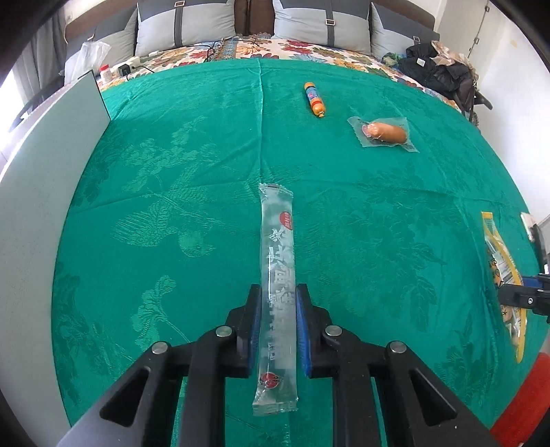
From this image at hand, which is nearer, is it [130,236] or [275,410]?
[275,410]

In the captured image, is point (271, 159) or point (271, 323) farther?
point (271, 159)

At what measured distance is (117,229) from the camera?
0.140 metres

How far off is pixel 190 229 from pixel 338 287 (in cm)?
11.2

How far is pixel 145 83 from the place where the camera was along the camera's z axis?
273mm

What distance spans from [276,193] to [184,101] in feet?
0.716

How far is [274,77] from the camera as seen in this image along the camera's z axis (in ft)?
0.912

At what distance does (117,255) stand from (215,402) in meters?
0.142

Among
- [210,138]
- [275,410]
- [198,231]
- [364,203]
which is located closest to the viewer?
[275,410]

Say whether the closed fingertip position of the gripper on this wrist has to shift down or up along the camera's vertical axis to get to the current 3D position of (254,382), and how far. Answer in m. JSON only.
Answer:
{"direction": "down", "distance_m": 0.052}

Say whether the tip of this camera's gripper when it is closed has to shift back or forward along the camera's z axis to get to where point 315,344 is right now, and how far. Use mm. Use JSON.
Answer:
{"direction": "back", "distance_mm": 57}

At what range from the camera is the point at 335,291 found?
0.442ft

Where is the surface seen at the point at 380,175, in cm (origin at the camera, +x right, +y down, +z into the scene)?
(10.3, -6.2, 18.9)

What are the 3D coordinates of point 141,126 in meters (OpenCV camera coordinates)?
(-0.174, -0.141, 0.202)

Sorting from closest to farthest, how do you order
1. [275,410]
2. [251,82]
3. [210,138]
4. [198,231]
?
[275,410] → [198,231] → [210,138] → [251,82]

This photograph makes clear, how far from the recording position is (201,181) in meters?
0.166

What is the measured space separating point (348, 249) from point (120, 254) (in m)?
0.175

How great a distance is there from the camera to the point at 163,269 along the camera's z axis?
5.14 inches

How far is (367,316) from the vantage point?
12.8cm

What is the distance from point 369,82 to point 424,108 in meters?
0.136

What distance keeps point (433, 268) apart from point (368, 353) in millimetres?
130

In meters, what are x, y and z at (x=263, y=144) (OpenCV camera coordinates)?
(-0.014, -0.090, 0.193)

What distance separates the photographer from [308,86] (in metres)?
0.245

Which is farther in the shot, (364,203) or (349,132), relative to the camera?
(349,132)

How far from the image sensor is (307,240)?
15.0cm

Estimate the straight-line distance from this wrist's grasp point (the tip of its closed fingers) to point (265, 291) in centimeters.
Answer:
1.8

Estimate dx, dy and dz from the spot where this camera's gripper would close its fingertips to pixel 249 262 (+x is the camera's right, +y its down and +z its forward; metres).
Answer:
(-0.019, -0.018, 0.008)
